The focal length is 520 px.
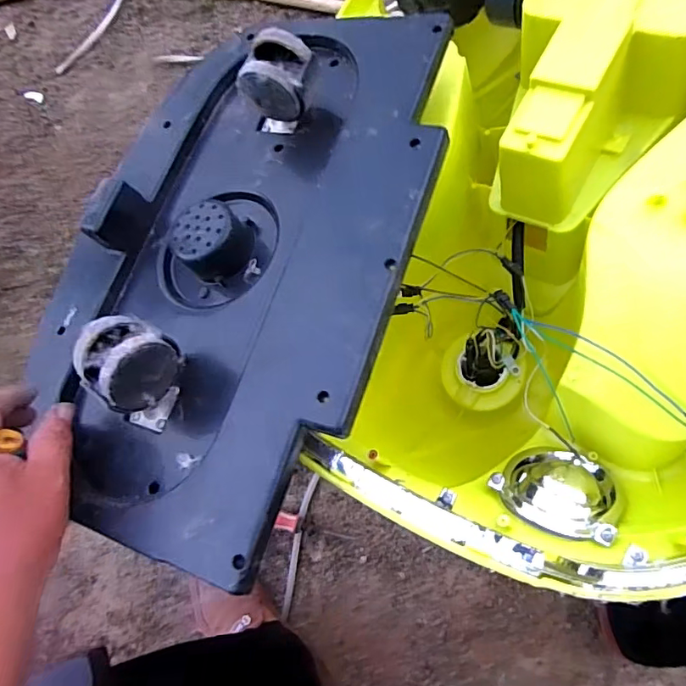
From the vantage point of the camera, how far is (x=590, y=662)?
0.654m

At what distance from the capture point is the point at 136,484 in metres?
0.363

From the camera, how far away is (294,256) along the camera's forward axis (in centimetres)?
37.8

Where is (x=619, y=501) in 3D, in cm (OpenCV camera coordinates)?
(21.0, 12.0, 37.8)

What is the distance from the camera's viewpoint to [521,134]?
38.2 centimetres

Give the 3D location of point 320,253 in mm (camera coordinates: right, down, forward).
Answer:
(-15, -63, 367)

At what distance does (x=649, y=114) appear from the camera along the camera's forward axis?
438mm

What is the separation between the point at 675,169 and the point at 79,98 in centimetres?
92.8

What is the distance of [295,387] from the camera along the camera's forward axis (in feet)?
1.085

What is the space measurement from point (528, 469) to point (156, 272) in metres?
0.339

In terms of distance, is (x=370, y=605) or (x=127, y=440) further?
(x=370, y=605)

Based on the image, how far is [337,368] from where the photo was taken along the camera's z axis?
1.071 ft

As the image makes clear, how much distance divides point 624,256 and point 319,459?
0.816ft

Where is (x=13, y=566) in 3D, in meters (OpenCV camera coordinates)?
(-0.185, 0.127, 0.301)

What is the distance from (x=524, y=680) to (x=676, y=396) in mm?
538

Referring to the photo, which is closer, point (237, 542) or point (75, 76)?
point (237, 542)

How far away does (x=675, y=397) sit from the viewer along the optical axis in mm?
328

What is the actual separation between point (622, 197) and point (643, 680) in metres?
0.648

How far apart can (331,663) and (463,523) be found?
52.5 cm

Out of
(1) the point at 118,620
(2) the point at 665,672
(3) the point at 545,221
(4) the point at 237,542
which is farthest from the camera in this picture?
(1) the point at 118,620

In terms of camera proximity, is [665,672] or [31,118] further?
[31,118]

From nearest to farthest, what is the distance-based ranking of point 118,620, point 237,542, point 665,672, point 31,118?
1. point 237,542
2. point 665,672
3. point 118,620
4. point 31,118

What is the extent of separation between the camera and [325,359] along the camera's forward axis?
1.089ft
